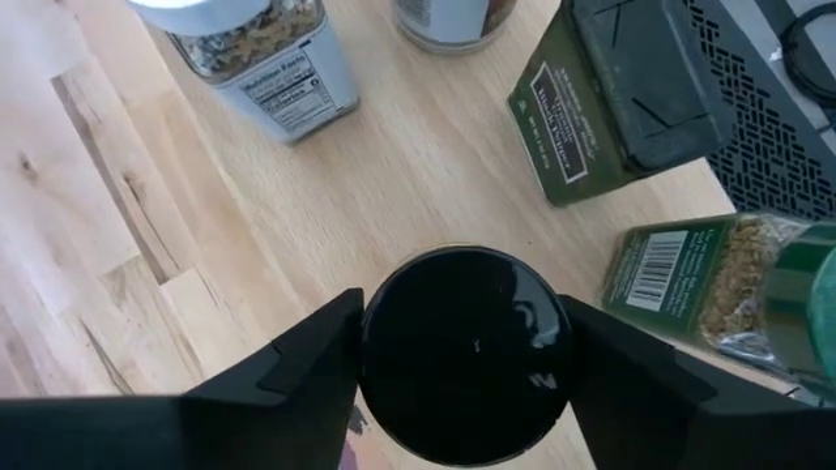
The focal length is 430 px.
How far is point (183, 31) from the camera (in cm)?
9.9
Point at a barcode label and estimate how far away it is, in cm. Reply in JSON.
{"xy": [660, 256], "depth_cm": 15.0}
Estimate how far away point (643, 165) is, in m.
0.12
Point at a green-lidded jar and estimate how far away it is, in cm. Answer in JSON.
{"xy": [721, 281], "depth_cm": 11.7}
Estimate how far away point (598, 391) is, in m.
0.08
